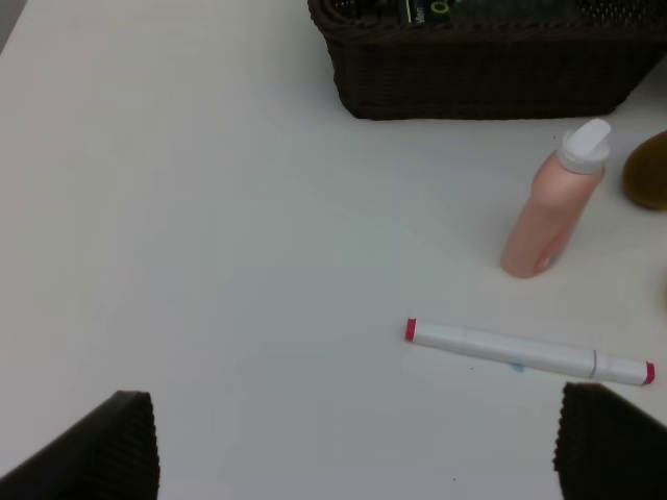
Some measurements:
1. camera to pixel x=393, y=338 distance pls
16.8 inches
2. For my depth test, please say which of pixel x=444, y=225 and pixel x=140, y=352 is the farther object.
pixel x=444, y=225
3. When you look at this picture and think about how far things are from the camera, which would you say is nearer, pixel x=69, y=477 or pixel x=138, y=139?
pixel x=69, y=477
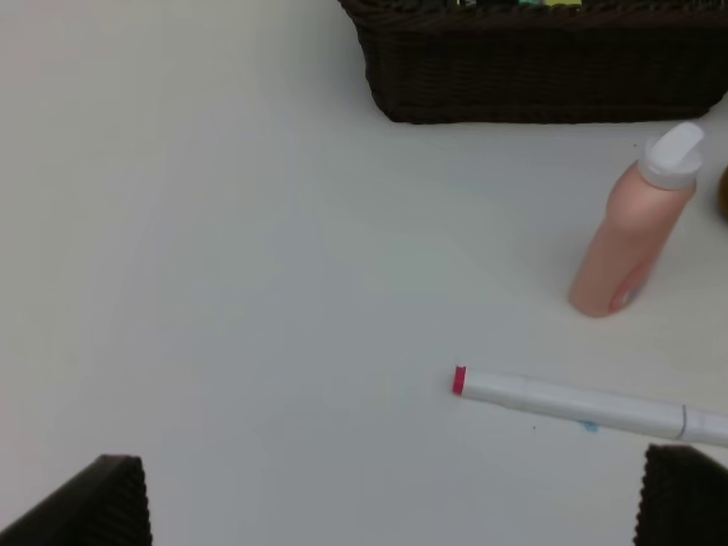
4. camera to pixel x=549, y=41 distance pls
19.6 inches
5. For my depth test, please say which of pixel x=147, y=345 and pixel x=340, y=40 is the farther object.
pixel x=340, y=40
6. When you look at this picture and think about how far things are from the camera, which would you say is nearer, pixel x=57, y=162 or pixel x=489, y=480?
pixel x=489, y=480
